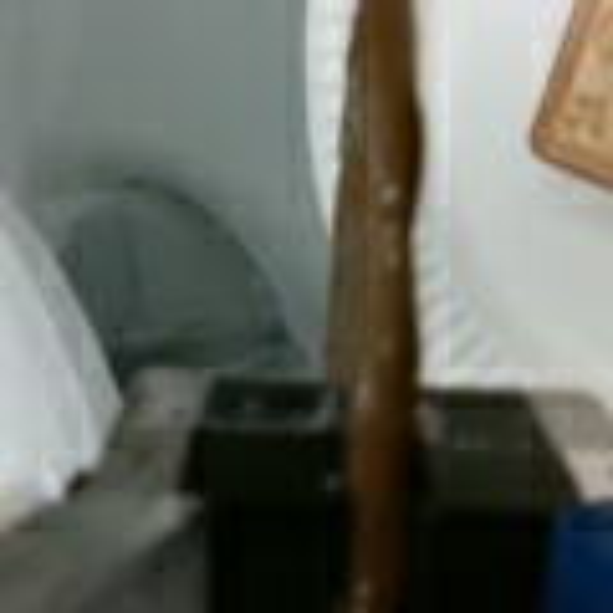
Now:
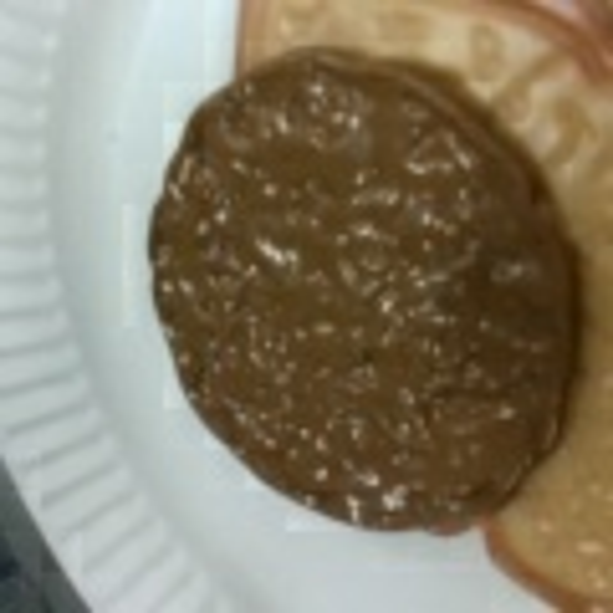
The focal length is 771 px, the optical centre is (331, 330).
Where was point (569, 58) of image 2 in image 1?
out of view
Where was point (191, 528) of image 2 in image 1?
[470, 279]
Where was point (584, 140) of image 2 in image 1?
out of view
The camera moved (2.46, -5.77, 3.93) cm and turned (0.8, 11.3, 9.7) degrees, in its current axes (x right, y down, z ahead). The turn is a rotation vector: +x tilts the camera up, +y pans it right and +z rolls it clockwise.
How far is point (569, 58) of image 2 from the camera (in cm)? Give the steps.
In image 1: out of view, so can't triangulate
Depth ~ 9.5 cm
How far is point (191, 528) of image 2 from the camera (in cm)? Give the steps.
In image 1: (470, 279)
Lens distortion: small
Corrected for the turn = (470, 279) rotated by (-0.8, -11.3, -9.7) degrees = (308, 281)
Shift in y = 281 - 528 = -247 px
Pixels from centre = 281 - 330 = -49 px
Depth = (focal length * move down - pixels from centre * move ahead) / shift = (771 * (-5.77) - (-49) * 3.93) / (-247) = (-4448.67 - (-192.57)) / (-247) = -4256.1 / (-247) = 17.2 cm
